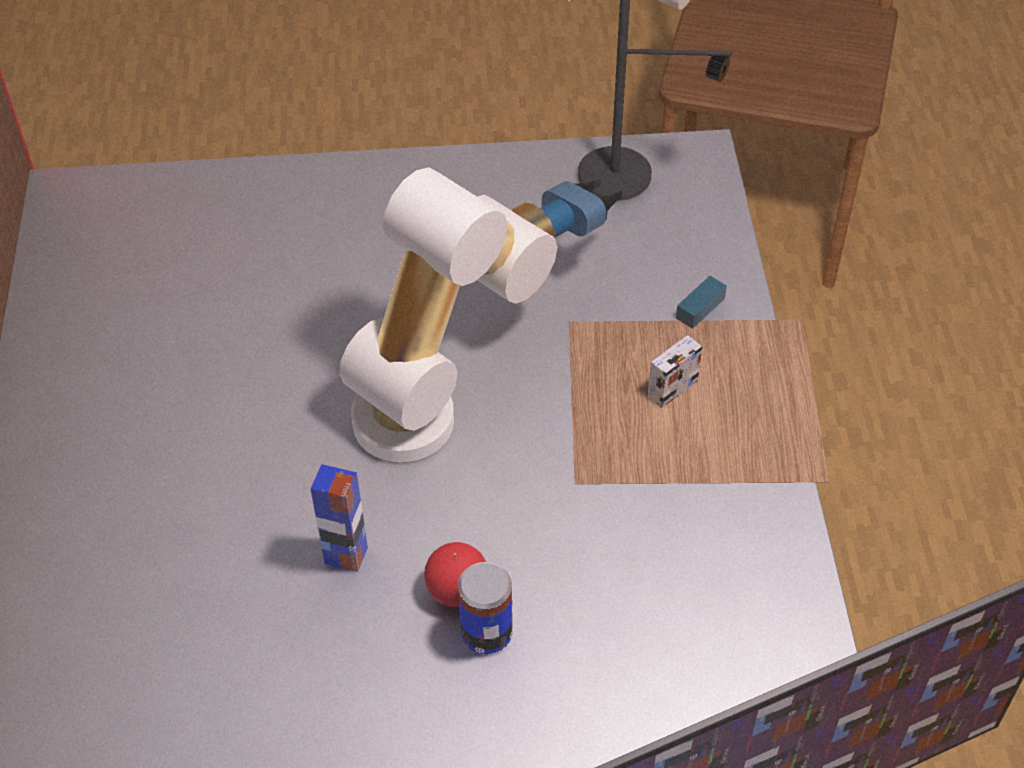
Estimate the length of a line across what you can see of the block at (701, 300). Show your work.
Real size ≈ 8.7 cm
Opposite edges: (681, 320), (721, 282)
Size in the image = √((721 − 681)² + (320 − 282)²) = 55 px
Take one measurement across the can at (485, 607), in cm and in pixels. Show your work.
Real size ≈ 6.2 cm
Opposite edges: (460, 609), (511, 607)
Size in the image = √((511 − 460)² + (609 − 607)²) = 51 px
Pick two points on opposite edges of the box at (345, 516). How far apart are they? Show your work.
Real size ≈ 5.9 cm
Opposite edges: (316, 521), (362, 514)
Size in the image = √((362 − 316)² + (521 − 514)²) = 47 px
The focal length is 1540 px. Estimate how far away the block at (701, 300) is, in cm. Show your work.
Depth = focal length × real size / size in the image = 1540 × 8.7 / 55 = 243.6 cm
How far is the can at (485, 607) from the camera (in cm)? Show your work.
Depth = focal length × real size / size in the image = 1540 × 6.2 / 51 = 187.2 cm
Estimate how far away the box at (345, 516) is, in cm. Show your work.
Depth = focal length × real size / size in the image = 1540 × 5.9 / 47 = 193.3 cm
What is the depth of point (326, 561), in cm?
204.1
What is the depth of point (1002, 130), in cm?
366.8
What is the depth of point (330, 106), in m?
3.740
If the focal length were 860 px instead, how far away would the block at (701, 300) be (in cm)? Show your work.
Depth = focal length × real size / size in the image = 860 × 8.7 / 55 = 136.0 cm
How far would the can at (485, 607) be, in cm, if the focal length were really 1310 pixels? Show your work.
Depth = focal length × real size / size in the image = 1310 × 6.2 / 51 = 159.3 cm
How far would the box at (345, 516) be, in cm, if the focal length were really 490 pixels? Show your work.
Depth = focal length × real size / size in the image = 490 × 5.9 / 47 = 61.5 cm
